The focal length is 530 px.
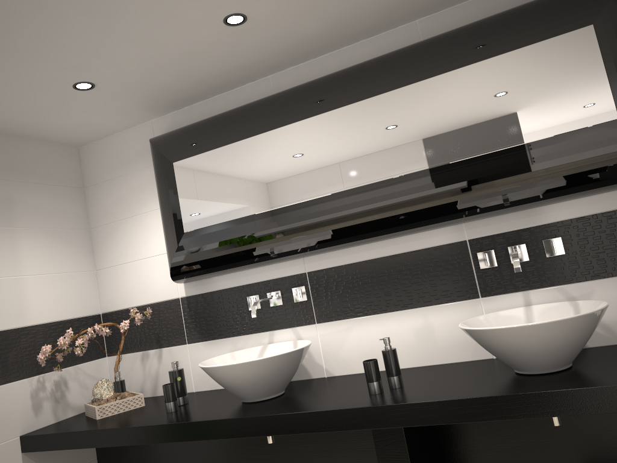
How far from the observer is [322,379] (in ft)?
9.06

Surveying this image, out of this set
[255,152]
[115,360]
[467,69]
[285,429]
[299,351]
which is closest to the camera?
[285,429]

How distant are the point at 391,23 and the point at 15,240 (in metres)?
2.38

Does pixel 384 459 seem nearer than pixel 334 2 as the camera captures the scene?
Yes

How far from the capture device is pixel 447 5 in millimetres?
2584

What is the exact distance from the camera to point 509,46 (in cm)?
225

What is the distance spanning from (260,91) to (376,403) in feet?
5.95

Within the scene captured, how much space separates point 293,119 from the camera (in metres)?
2.66

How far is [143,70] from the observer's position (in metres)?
2.66

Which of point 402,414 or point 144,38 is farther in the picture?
point 144,38

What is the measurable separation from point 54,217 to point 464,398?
104 inches

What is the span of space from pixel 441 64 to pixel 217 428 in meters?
1.86

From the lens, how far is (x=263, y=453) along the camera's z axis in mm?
2729

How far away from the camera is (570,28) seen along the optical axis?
7.06 feet

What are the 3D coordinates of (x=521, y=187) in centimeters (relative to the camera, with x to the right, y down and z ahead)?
(90, -11, 225)

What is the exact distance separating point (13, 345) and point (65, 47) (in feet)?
5.34

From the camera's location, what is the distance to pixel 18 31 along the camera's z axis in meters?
2.11

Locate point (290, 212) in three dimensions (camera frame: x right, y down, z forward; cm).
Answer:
(-9, -1, 264)

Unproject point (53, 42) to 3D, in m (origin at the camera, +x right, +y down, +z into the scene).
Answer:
(-1.07, -0.72, 2.24)

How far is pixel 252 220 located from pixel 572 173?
4.85ft

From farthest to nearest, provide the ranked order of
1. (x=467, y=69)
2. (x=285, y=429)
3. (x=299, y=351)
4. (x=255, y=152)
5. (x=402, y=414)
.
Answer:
(x=255, y=152) → (x=299, y=351) → (x=467, y=69) → (x=285, y=429) → (x=402, y=414)

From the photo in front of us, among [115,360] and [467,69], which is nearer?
[467,69]

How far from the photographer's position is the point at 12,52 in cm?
226
